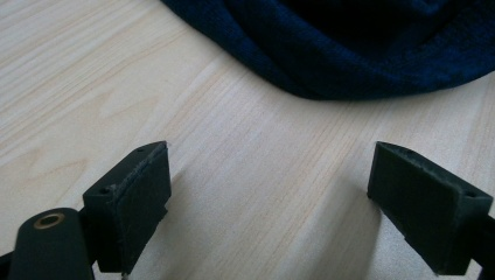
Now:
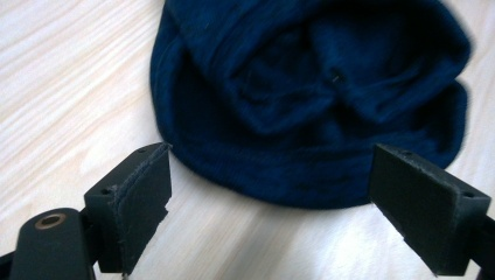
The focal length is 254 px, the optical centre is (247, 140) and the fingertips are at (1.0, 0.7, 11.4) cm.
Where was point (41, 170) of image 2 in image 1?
[54, 112]
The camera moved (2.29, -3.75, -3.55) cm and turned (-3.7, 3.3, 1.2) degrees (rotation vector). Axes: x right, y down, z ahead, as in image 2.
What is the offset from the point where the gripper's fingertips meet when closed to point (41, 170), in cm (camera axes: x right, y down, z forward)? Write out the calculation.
Same point in image 1: (54, 112)
Lens distortion: small
With the camera's turn undone = (54, 112) rotated by (3.7, -3.3, -1.2) degrees = (27, 98)
Disparity in y = 98 - 170 = -72 px
Pixels from centre = 98 - 140 = -42 px
Depth = (focal length × move down - pixels from centre × move ahead) / disparity = (254 × (-3.75) - (-42) × (-3.55)) / (-72) = (-952.5 - 149.1) / (-72) = -1101.6 / (-72) = 15.3 cm
Right of the camera ≈ -12.6 cm
Down from the camera ≈ 1.9 cm
From the fingertips = (right, down, depth) - fingertips = (-12.6, 1.9, 15.3) - (1.0, 0.7, 11.4) = (-13.6, 1.2, 3.9) cm
Is that point where the fingertips would close? no
